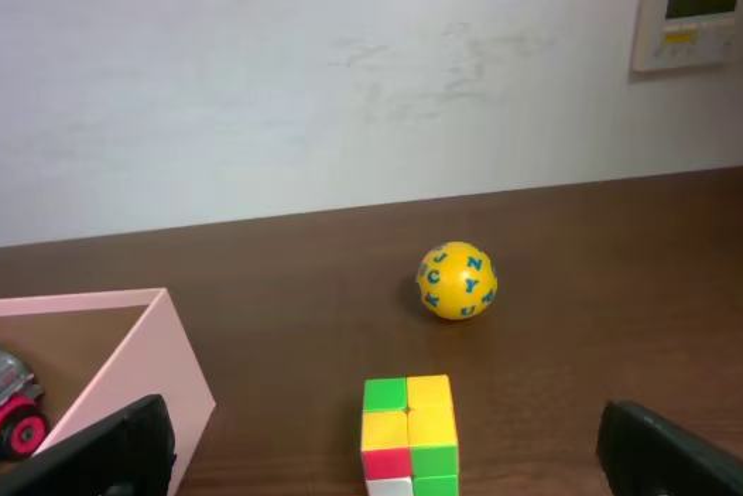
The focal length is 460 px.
Suppose the ball and the colour cube at (410, 437) were aligned directly in front of the lens, one behind the other. Which would be hidden, the ball or the colour cube at (410, 437)?
Answer: the ball
For which would a laser rangefinder at the camera measure a shorter light flight time: the ball or the colour cube at (410, 437)?
Answer: the colour cube
